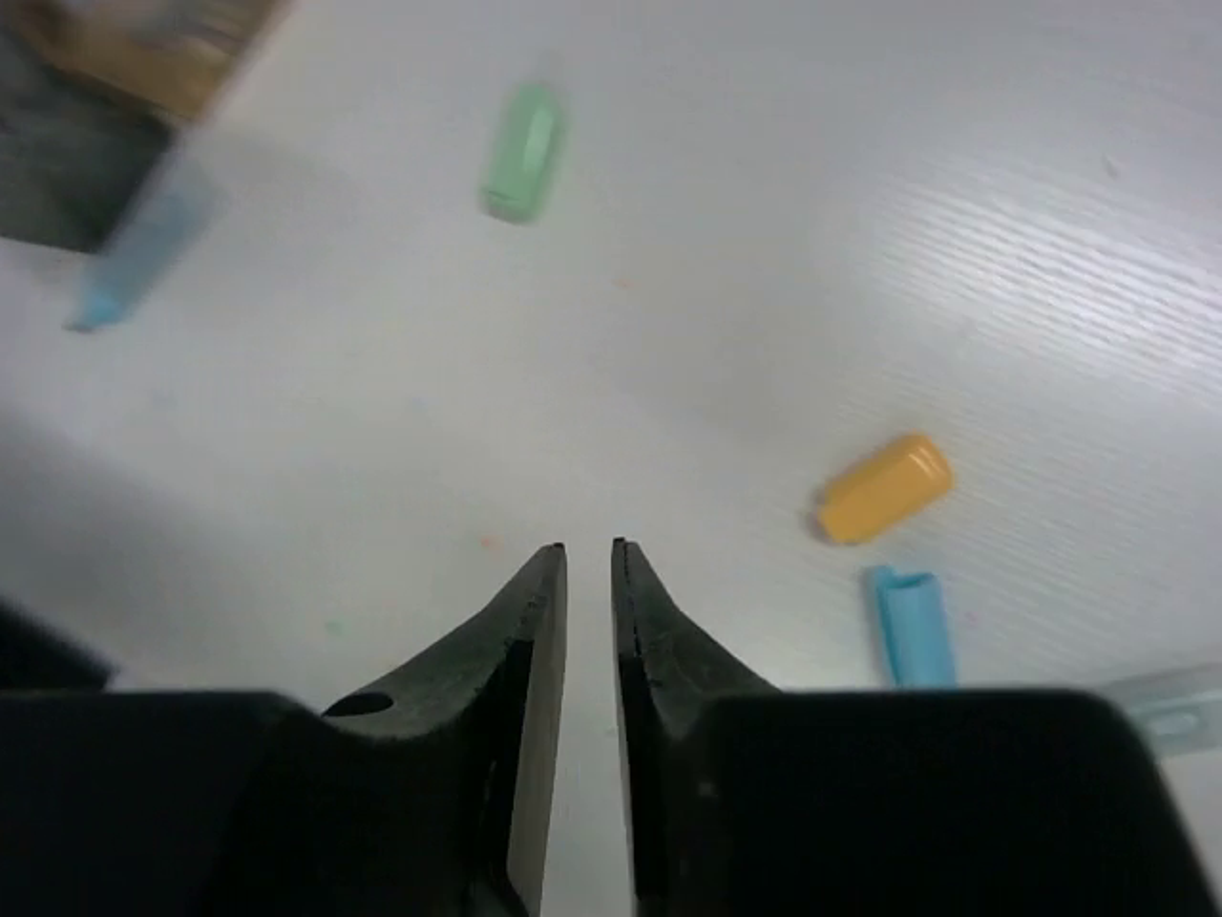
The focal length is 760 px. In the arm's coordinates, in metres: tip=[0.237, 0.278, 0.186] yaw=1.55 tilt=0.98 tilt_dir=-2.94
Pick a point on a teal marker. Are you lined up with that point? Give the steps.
Teal marker: pixel (531, 128)
Spot straight below the gripper: (721, 540)
Error right in the image ~ -0.061 m
Error up in the image ~ 0.154 m
Image right, in the arm's axes = (cos(yaw), sin(yaw)) = (cos(1.55), sin(1.55)) = (0.021, 1.000)
Image up, in the arm's axes = (-sin(yaw), cos(yaw)) = (-1.000, 0.021)
Move = error right * image right + error up * image up = -0.061 * (0.021, 1.000) + 0.154 * (-1.000, 0.021) = (-0.155, -0.058) m
Target = tip + move = (0.237, 0.278) + (-0.155, -0.058) = (0.082, 0.220) m
Length of the move = sqrt((-0.155)**2 + (-0.058)**2) = 0.165 m
Lined up (within 0.02 m)? 0.165 >= 0.02, so no
